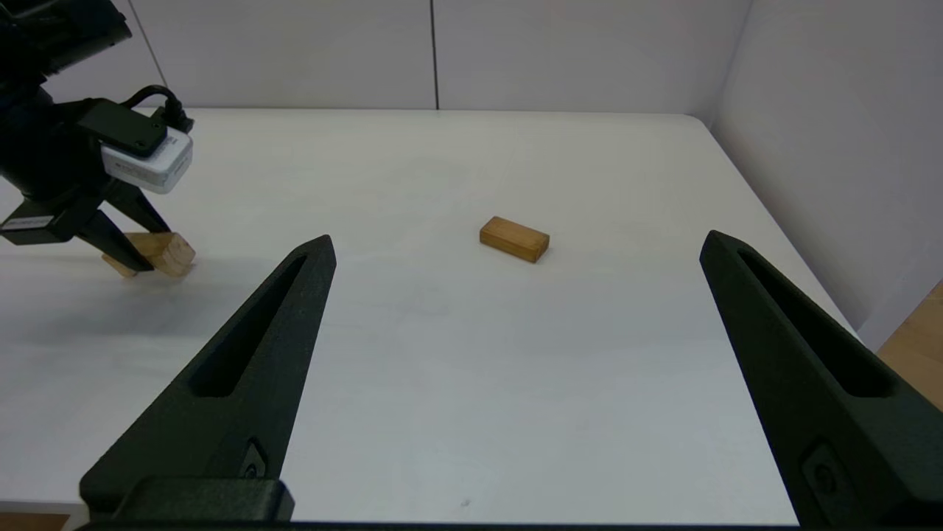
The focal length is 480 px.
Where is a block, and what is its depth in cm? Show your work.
Pixel: (509, 237)
Endpoints: (482, 227), (545, 250)
Span in pixels = sqrt((545 - 482)^2 + (250 - 227)^2) = 67 px
Actual span: about 6.3 cm
Distance from the camera = focal length * actual span / span in pixels = 480 * 6.3 / 67 = 45.1 cm
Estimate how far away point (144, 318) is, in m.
0.380
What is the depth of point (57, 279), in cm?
42.0
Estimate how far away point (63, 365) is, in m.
0.343
